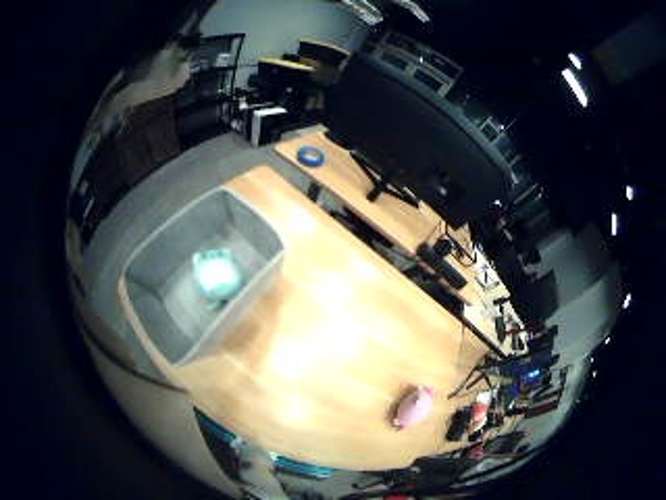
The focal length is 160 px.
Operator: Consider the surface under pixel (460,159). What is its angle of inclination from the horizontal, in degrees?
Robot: 90°
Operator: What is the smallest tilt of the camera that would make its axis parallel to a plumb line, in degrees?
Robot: 32°
